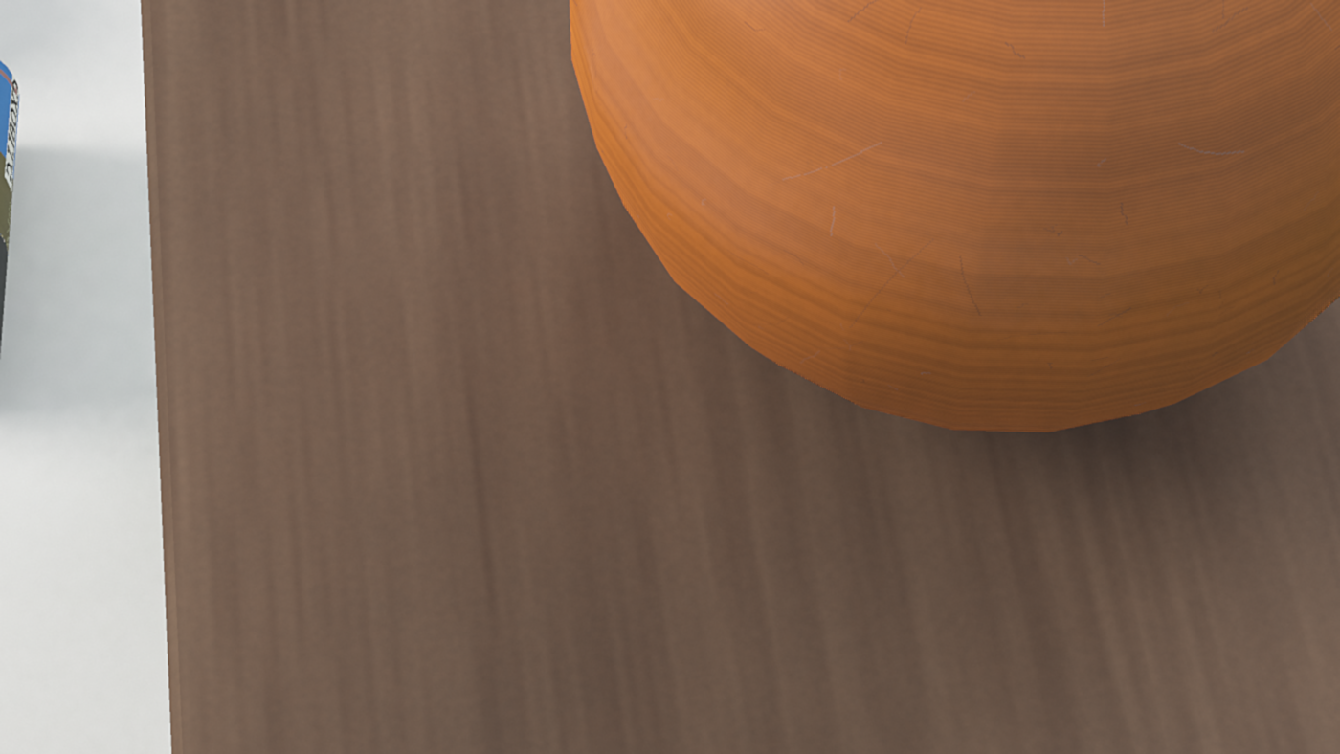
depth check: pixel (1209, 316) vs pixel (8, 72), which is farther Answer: pixel (8, 72)
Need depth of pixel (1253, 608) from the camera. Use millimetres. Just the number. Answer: 251
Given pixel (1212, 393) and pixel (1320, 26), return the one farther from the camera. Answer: pixel (1212, 393)
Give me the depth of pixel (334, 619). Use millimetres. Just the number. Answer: 250
